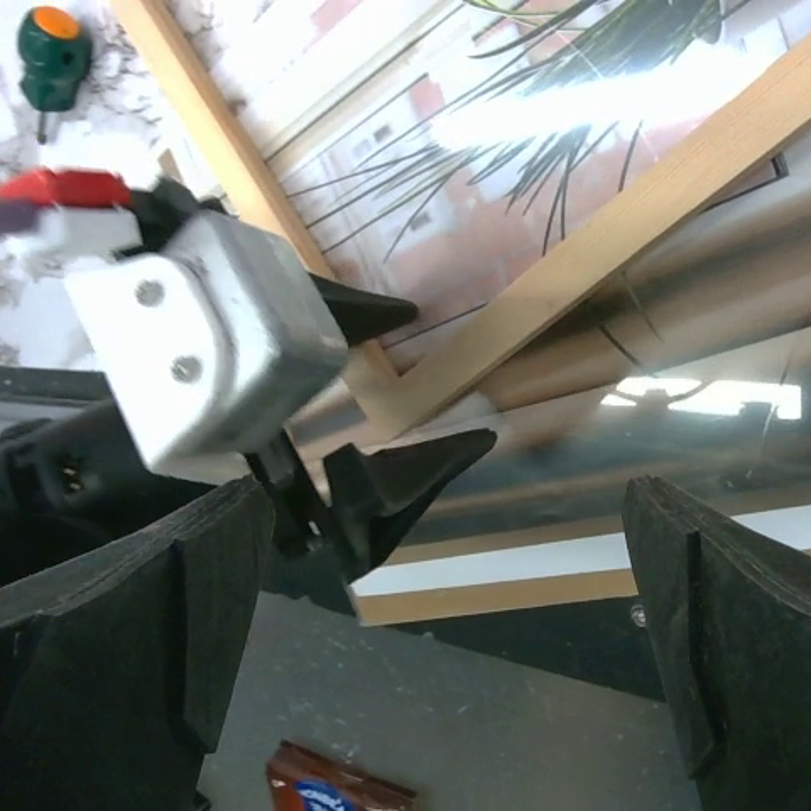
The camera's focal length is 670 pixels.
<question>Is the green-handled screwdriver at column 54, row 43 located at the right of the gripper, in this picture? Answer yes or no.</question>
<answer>no</answer>
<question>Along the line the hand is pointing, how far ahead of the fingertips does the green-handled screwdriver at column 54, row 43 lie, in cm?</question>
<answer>The approach-axis offset between the TCP and the green-handled screwdriver at column 54, row 43 is 31.9 centimetres.</answer>
